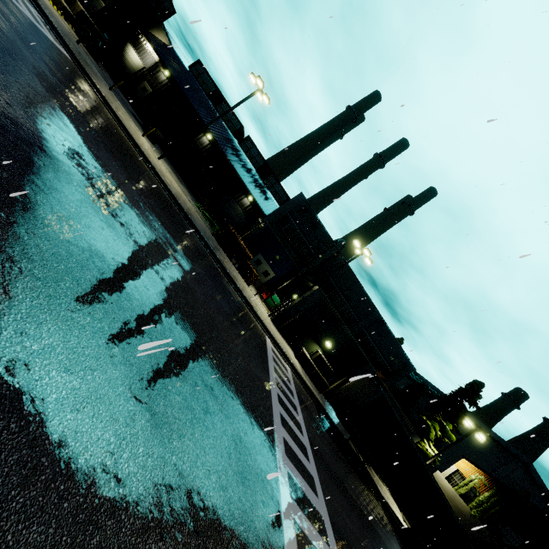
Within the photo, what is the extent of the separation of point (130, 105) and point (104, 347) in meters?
35.3

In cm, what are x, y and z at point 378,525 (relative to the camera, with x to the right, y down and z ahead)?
(521, 1254, 1372)

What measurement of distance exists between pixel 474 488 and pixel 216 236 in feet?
98.8

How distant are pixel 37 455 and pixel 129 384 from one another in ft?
5.40

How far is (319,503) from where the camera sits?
8.34 m

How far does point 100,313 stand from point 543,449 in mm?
63150

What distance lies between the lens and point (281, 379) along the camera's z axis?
1424 centimetres

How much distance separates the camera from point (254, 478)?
230 inches

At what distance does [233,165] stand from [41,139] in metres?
26.2

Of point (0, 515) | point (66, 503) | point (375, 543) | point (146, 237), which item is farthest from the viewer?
point (375, 543)

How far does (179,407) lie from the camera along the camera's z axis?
197 inches

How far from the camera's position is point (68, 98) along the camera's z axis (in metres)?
10.7

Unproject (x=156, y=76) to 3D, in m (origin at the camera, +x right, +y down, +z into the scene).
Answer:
(-15.09, -25.30, 35.12)

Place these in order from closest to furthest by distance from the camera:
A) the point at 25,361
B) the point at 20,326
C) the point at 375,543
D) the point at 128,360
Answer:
1. the point at 25,361
2. the point at 20,326
3. the point at 128,360
4. the point at 375,543

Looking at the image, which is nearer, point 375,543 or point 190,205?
point 375,543

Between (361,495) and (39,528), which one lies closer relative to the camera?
(39,528)

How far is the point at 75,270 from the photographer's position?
4750 mm

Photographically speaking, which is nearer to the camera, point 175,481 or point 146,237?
point 175,481

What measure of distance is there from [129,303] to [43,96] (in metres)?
7.83

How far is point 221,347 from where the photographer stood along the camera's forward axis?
354 inches

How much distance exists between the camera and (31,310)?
3480 mm

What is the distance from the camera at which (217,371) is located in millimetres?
7508

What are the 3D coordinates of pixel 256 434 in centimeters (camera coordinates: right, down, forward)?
(-49, 424, 727)
